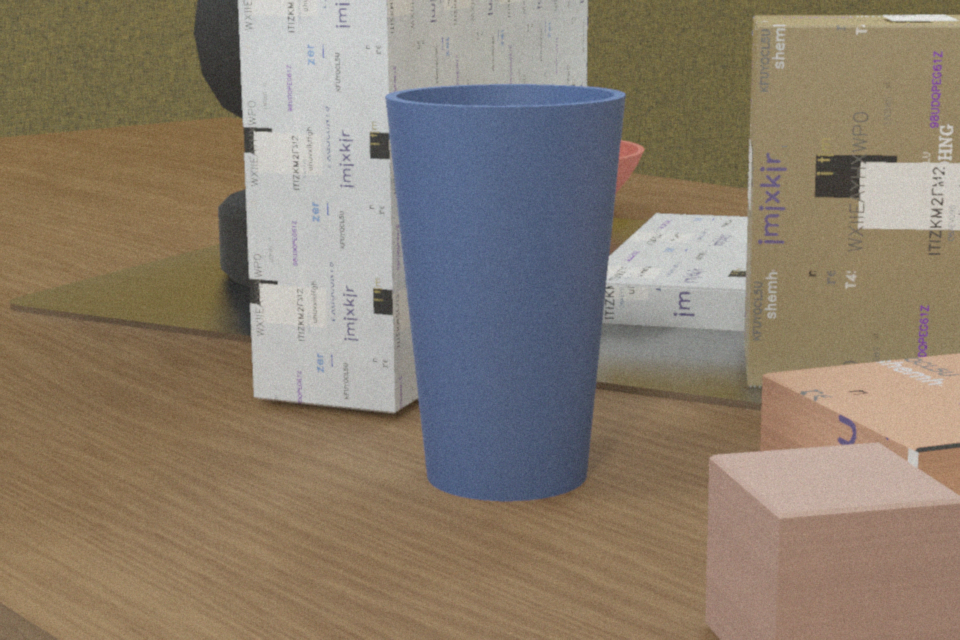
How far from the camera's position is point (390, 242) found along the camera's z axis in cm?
53.7

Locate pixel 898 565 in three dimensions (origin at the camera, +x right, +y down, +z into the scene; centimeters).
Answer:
(8.6, 5.1, 34.8)

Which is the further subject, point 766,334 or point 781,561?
point 766,334

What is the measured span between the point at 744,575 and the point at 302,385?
233 mm

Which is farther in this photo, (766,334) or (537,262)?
(766,334)

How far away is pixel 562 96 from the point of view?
496mm

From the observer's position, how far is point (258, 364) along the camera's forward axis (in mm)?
566

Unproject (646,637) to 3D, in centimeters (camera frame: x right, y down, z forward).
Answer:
(3.8, 7.2, 38.2)

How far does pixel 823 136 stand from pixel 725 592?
22.7 cm

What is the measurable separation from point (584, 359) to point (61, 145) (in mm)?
889

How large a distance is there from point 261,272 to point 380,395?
5.7cm

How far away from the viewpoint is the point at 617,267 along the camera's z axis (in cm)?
70.2

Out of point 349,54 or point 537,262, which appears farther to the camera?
point 349,54

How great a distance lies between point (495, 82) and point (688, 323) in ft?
0.423

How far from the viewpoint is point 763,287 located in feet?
1.870

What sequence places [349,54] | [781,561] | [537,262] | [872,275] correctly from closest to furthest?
[781,561] < [537,262] < [349,54] < [872,275]

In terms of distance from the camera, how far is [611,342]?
64.3cm

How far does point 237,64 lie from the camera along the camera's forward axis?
0.743 metres

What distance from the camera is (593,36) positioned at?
347.6cm

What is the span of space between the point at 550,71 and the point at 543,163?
224mm

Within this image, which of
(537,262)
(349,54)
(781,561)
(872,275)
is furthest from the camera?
(872,275)

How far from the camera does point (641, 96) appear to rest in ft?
11.626

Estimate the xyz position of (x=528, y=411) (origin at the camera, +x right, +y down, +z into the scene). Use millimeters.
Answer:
(13, 25, 466)
